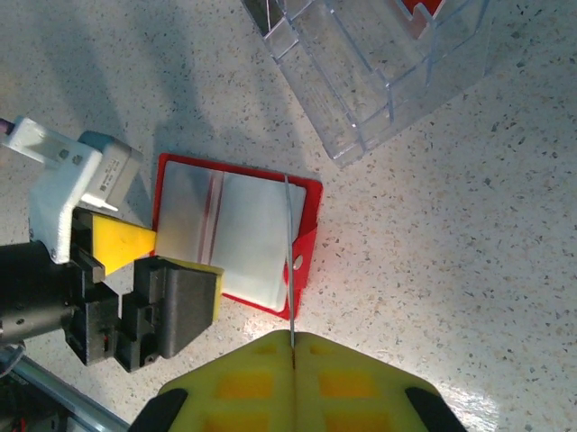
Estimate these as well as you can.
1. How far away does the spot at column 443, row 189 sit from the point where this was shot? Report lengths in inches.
The depth of the spot at column 443, row 189 is 8.6 in.
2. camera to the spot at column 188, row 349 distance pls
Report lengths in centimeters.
The camera is separated from the spot at column 188, row 349 by 31.5 cm.
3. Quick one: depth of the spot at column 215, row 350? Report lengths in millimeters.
The spot at column 215, row 350 is at a depth of 302 mm.
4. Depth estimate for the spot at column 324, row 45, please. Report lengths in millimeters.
The camera sees the spot at column 324, row 45 at a depth of 251 mm.
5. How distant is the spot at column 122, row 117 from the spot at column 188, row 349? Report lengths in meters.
The direct distance between the spot at column 188, row 349 and the spot at column 122, row 117 works out to 0.233 m.
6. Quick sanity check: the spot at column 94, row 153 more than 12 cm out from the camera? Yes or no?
Yes
